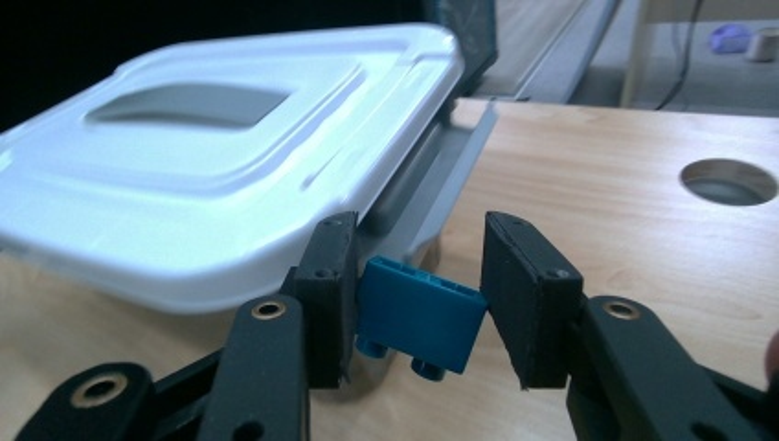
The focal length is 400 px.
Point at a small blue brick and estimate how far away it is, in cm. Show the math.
Location: (419, 313)
Endpoints: (402, 351), (431, 274)
Span in pixels = sqrt((431 - 402)**2 + (351 - 274)**2) = 82 px
Actual span ~ 1.9 cm
Distance from the camera = focal length * actual span / span in pixels = 400 * 1.9 / 82 = 9.3 cm
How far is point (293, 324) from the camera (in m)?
0.063
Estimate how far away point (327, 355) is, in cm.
7.3
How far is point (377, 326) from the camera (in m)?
0.091
